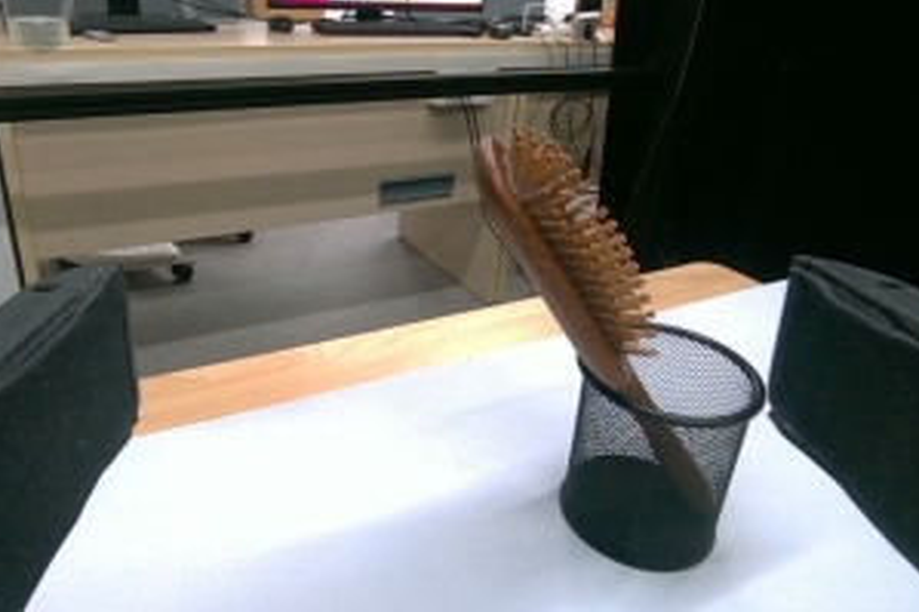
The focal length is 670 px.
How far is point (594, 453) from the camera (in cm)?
33.8
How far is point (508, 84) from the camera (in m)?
1.315
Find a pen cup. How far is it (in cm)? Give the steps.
Position in the image: (631, 512)
Opposite edges: (611, 555), (688, 334)
Apparent size = sqrt((688 - 611)^2 + (555 - 334)^2) = 234 px
Real size ≈ 12.4 cm
Distance = focal length * real size / apparent size = 670 * 12.4 / 234 = 35.5 cm
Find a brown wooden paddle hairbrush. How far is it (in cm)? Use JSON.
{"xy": [560, 235], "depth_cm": 28.3}
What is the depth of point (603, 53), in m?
1.733
